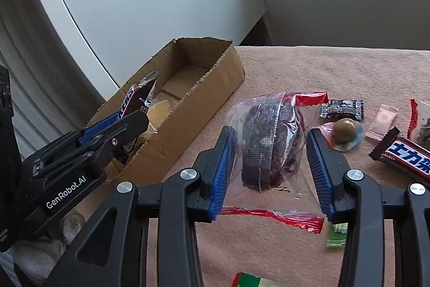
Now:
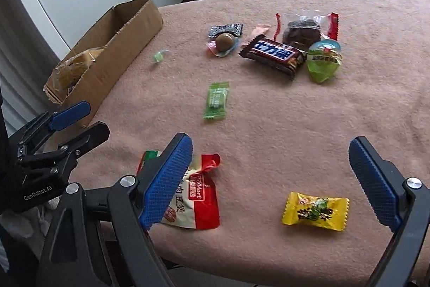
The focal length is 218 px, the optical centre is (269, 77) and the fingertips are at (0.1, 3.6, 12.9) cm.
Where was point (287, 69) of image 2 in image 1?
[429, 185]
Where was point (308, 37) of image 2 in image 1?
out of view
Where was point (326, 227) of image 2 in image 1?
out of view
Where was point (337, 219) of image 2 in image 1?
out of view
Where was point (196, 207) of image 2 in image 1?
out of view
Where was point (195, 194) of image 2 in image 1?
out of view
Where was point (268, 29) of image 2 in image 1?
[396, 114]
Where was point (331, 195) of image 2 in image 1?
out of view
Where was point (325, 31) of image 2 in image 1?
out of view
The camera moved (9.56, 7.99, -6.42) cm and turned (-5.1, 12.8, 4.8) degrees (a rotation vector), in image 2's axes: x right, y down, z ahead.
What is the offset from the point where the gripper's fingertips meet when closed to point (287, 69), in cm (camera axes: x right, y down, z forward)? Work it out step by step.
Match in image 1: (429, 185)
Lens distortion: too large to triangulate
Depth by eye ≈ 23.4 cm
Right of the camera = (x - centre x) * depth / focal length = (287 - 269) * 23.4 / 218 = 1.9 cm
Down from the camera = (y - centre y) * depth / focal length = (69 - 77) * 23.4 / 218 = -0.9 cm
From the fingertips = (right, down, depth) - fingertips = (1.9, -0.9, 23.4) - (0.1, 3.6, 12.9) = (1.8, -4.5, 10.5) cm
Is that point where the fingertips would close? no
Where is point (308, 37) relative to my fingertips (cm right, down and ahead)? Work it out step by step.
Match in image 1: out of view, so can't triangulate
Depth by eye ≈ 25.3 cm
Right of the camera = (x - centre x) * depth / focal length = (308 - 269) * 25.3 / 218 = 4.5 cm
Down from the camera = (y - centre y) * depth / focal length = (37 - 77) * 25.3 / 218 = -4.6 cm
From the fingertips = (right, down, depth) - fingertips = (4.5, -4.6, 25.3) - (0.1, 3.6, 12.9) = (4.4, -8.2, 12.4) cm
Is that point where the fingertips would close? no
